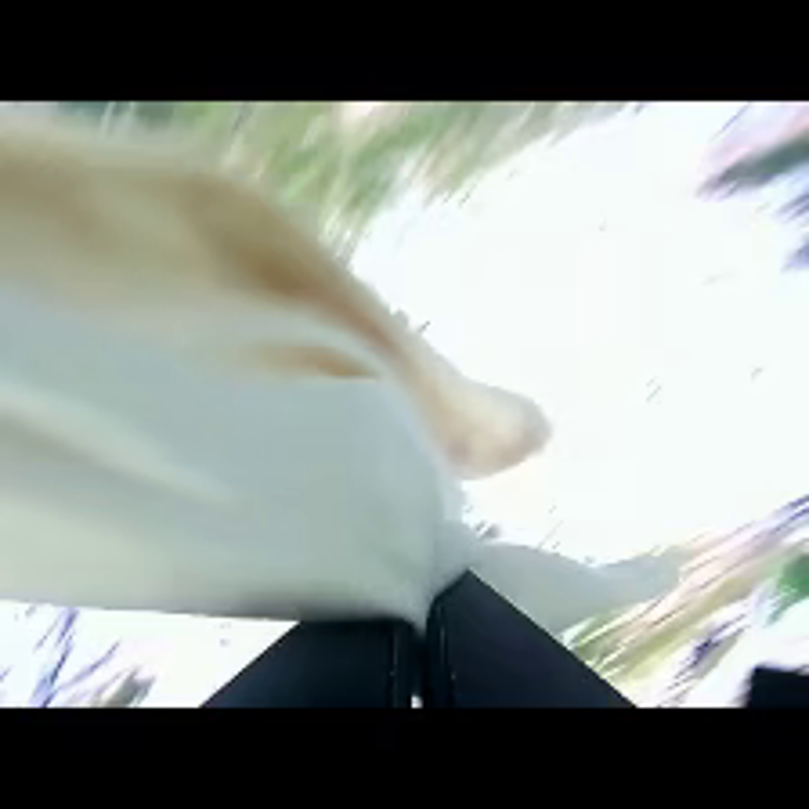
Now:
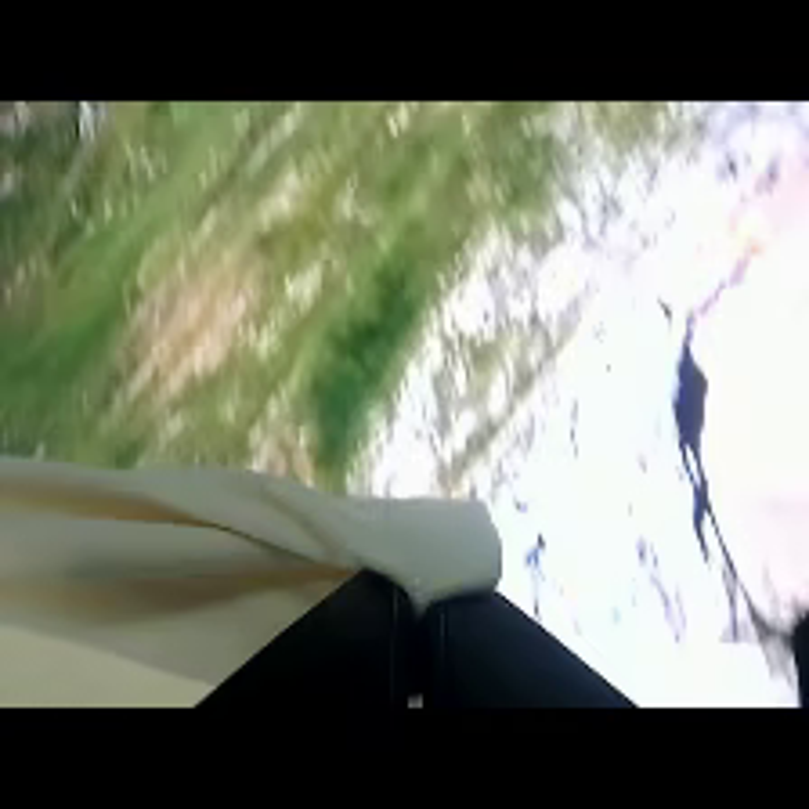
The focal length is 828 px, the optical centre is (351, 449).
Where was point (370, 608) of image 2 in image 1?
on the gripper
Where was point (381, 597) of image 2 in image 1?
on the gripper
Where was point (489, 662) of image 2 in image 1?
on the gripper
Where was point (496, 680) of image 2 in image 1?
on the gripper
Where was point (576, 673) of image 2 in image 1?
on the gripper
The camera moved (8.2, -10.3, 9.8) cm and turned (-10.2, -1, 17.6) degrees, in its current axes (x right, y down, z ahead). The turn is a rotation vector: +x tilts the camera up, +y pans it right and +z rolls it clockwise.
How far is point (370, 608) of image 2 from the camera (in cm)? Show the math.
Same point in image 1: it moves with the camera, so can't triangulate
Depth by eye ≈ 13.1 cm
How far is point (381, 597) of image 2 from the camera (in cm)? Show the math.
Same point in image 1: it moves with the camera, so can't triangulate
Depth by eye ≈ 13.7 cm
